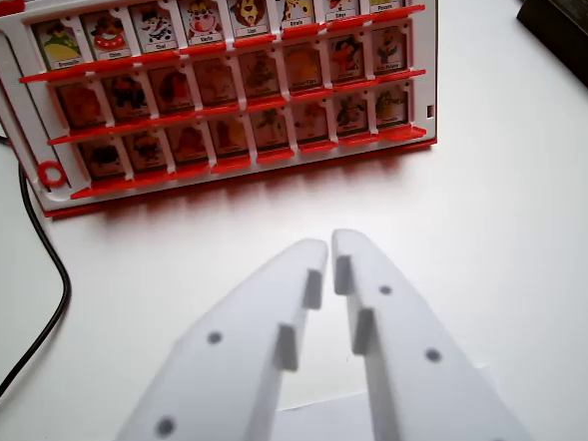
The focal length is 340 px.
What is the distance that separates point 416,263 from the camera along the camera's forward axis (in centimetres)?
24.2

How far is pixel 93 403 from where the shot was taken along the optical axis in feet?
0.715

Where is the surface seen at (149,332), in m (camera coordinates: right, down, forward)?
(-0.095, 0.074, 0.232)

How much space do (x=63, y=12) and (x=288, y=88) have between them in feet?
0.481

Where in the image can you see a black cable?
[66,280]

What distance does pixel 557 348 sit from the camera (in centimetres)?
21.7

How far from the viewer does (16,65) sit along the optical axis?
0.218m

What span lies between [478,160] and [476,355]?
145mm

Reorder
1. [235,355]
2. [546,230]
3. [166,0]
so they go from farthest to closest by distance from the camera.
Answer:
[546,230] → [166,0] → [235,355]

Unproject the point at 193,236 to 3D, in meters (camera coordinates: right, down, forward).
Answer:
(-0.075, 0.012, 0.257)

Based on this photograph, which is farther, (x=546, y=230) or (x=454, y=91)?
(x=454, y=91)

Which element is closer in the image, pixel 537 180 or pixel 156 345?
pixel 156 345

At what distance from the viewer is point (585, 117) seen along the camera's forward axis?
0.280 m

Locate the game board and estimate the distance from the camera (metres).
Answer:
[221,172], 0.242 metres

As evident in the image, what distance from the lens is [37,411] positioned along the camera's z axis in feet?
0.712

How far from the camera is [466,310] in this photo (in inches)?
9.02

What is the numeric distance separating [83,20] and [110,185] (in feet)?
0.351

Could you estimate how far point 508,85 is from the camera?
0.973ft

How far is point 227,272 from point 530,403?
0.667ft
